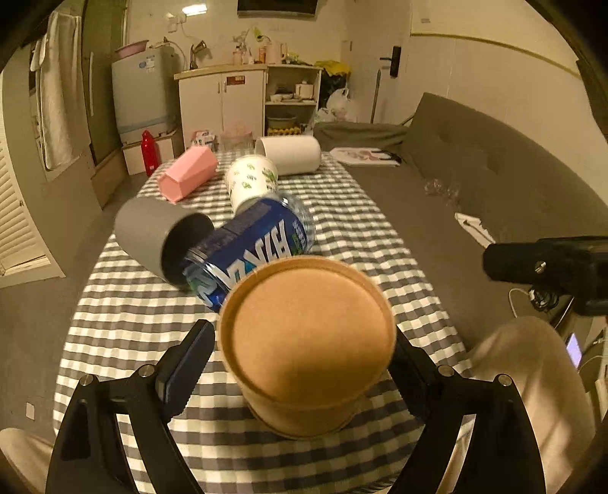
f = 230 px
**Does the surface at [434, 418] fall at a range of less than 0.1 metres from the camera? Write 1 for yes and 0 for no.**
1

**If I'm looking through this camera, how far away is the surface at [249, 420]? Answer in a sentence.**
Relative to the camera, the surface at [249, 420] sits at a depth of 12.6 centimetres.

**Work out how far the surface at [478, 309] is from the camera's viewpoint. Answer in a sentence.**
The camera is separated from the surface at [478, 309] by 45.0 centimetres.

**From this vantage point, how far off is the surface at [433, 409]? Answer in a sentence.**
The camera is separated from the surface at [433, 409] by 5.5 centimetres.

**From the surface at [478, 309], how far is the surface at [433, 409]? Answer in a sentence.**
The real-world distance between the surface at [478, 309] and the surface at [433, 409] is approximately 58.2 centimetres.

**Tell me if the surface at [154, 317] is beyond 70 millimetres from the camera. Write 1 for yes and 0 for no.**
1

